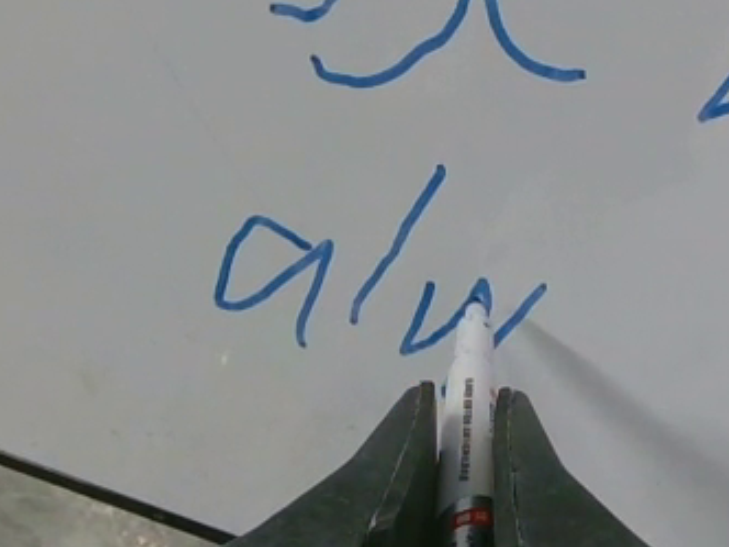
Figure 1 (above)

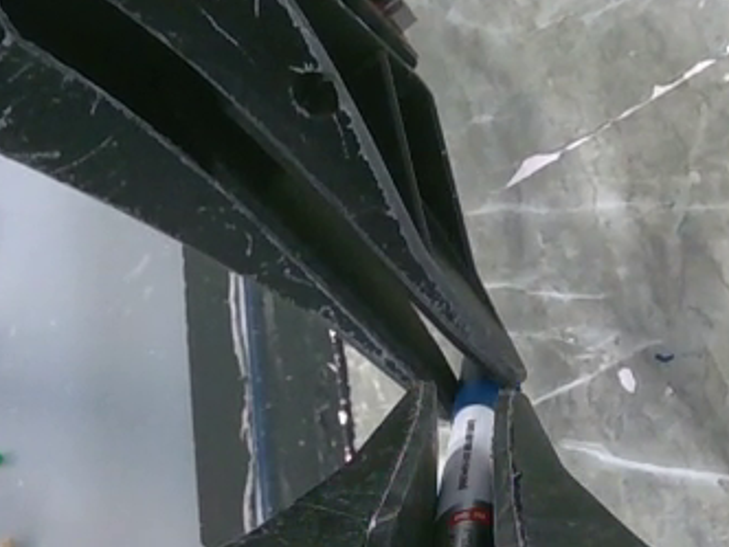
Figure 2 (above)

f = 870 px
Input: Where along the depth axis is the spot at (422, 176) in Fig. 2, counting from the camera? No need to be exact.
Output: Maybe 21 centimetres.
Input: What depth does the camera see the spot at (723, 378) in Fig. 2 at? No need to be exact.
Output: 23 centimetres or so.
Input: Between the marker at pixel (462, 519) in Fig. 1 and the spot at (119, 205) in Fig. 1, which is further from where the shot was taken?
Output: The spot at (119, 205) in Fig. 1 is the more distant one.
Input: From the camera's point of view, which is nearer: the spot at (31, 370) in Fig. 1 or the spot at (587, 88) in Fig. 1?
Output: The spot at (587, 88) in Fig. 1 is nearer.
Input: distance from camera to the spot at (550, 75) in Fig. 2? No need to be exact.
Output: Estimated at 31 centimetres.
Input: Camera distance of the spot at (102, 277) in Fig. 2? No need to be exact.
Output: Approximately 57 centimetres.
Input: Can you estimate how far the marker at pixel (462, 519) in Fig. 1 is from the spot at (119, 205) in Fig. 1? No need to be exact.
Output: Straight line: 15 centimetres.
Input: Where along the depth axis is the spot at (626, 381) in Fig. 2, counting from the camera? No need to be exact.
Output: The spot at (626, 381) in Fig. 2 sits about 26 centimetres away.
